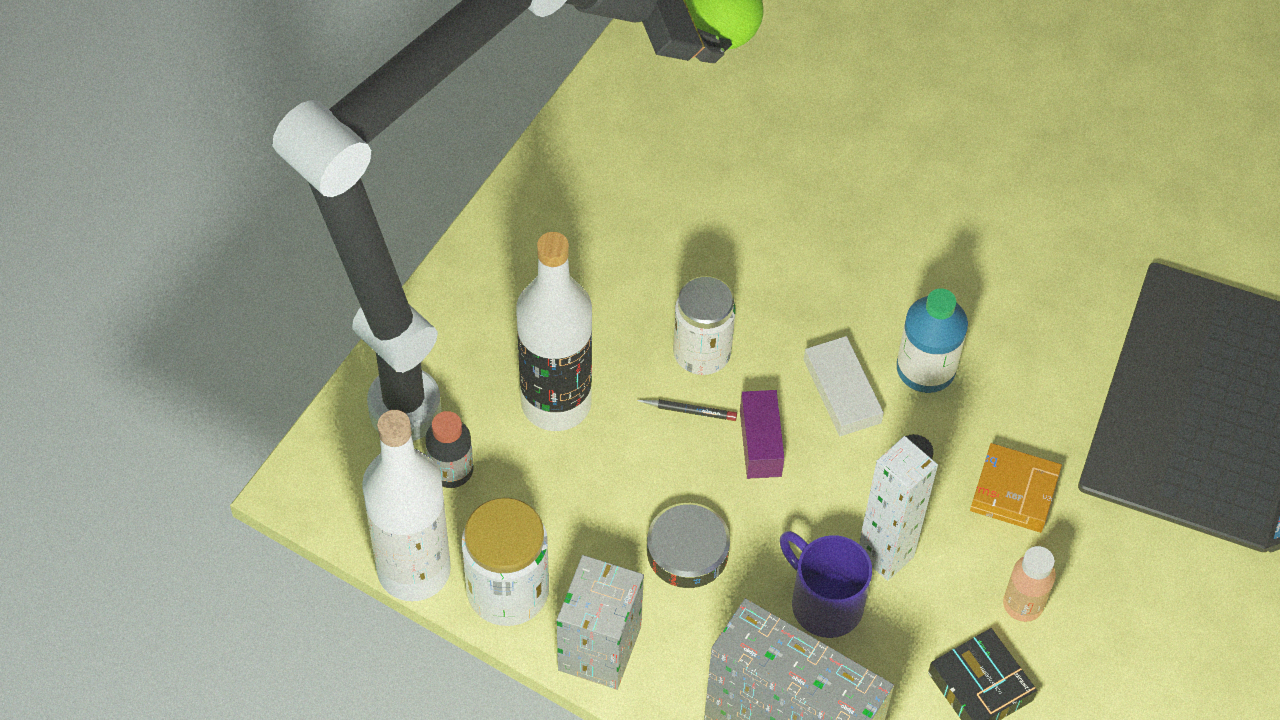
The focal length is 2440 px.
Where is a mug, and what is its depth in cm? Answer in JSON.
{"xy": [828, 583], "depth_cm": 250.7}
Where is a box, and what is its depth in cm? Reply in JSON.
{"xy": [897, 506], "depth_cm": 238.4}
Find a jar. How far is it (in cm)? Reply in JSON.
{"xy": [506, 561], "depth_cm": 237.0}
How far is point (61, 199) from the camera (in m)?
3.56
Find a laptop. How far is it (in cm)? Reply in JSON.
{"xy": [1195, 411], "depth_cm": 261.0}
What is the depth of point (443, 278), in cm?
269.3
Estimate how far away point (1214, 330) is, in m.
2.66
